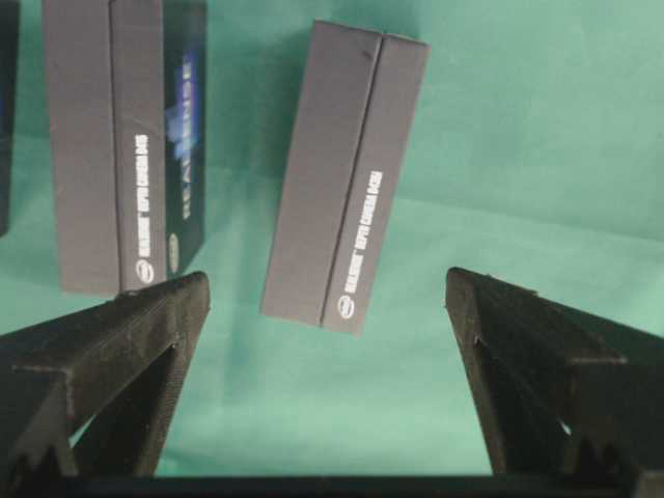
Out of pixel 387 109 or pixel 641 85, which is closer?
pixel 387 109

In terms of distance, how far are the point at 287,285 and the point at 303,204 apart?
0.138ft

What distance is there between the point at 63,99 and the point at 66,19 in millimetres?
35

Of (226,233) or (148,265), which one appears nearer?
(148,265)

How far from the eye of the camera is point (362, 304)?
33.3 cm

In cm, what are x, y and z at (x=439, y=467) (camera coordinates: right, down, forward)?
(7.7, 14.5, 46.7)

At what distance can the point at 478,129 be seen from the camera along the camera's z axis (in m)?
0.394

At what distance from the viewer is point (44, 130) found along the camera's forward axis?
40.8cm

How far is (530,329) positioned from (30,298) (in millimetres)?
407

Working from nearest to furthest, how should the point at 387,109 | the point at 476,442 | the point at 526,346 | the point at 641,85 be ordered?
the point at 526,346, the point at 387,109, the point at 641,85, the point at 476,442

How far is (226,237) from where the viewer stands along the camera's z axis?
42.2 cm

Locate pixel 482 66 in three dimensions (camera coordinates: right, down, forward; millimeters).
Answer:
(88, -109, 383)

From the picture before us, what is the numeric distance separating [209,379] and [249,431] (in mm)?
48

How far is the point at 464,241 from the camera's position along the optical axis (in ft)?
1.362

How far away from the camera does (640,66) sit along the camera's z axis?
378mm

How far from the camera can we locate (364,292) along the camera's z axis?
33.1 cm

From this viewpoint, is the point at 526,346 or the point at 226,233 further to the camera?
the point at 226,233

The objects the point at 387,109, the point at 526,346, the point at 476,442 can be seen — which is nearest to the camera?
the point at 526,346

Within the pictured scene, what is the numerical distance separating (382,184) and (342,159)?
22 mm

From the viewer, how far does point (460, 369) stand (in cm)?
44.4

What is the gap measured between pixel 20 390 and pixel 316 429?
39.5 centimetres

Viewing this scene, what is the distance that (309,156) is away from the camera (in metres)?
0.311

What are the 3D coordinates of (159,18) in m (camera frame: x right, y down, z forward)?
(-0.074, -0.105, 0.295)
